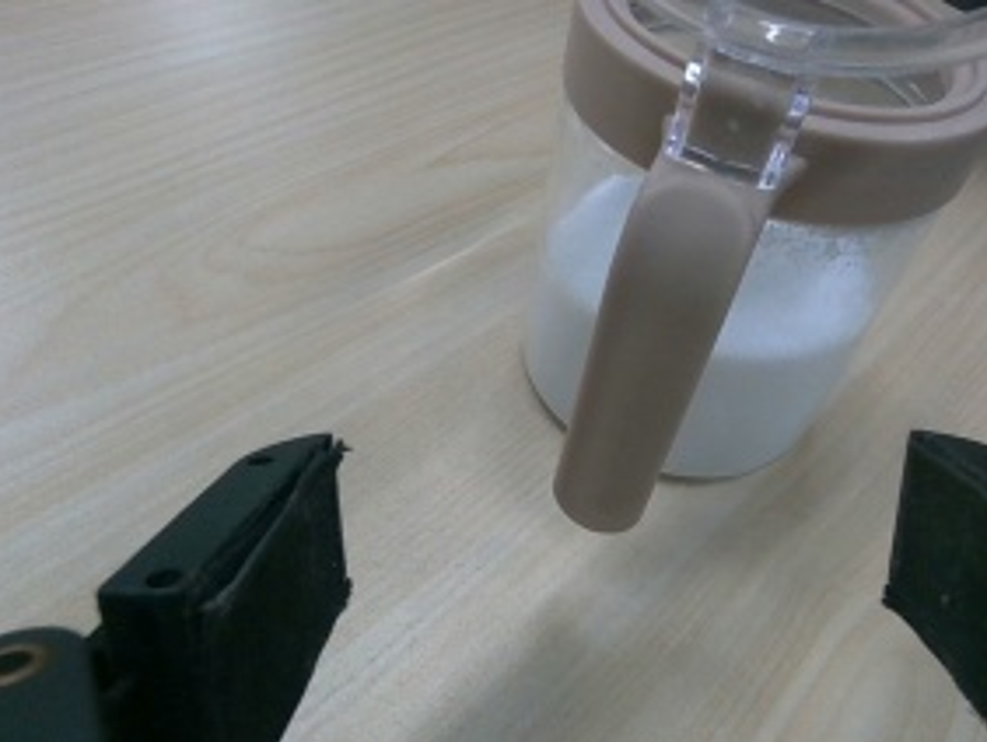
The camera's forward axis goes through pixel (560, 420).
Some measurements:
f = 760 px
Output the position of the brown handle relative to the camera: x, y, z in centimeters, axes x right, y down, z forward.
=> (1.7, -2.5, 10.0)
Locate the jug in 3D relative to the camera. Output x, y, z in centimeters, where the axes are x right, y down, z forward.
=> (2.8, -3.9, 9.7)
